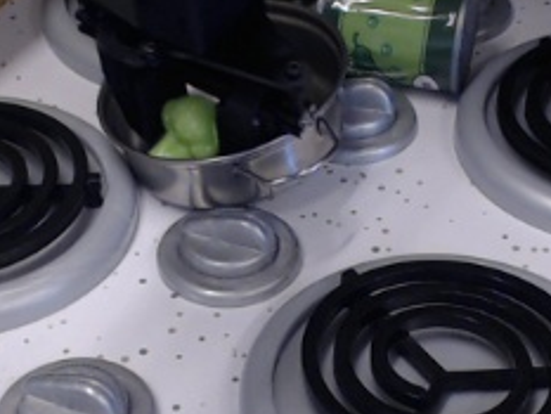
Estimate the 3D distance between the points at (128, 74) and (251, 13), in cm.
5.6
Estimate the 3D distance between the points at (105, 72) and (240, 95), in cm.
6.2
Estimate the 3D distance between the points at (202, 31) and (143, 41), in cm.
4.3
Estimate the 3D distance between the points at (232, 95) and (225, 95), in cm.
0.3
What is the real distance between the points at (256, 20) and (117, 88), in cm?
6.7
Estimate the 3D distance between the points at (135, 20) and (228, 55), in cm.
3.8
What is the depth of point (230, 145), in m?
0.53
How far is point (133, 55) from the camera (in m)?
0.53
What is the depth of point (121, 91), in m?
0.55
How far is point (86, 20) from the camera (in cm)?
53.8
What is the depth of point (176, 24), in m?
0.49
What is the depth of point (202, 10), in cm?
48.9
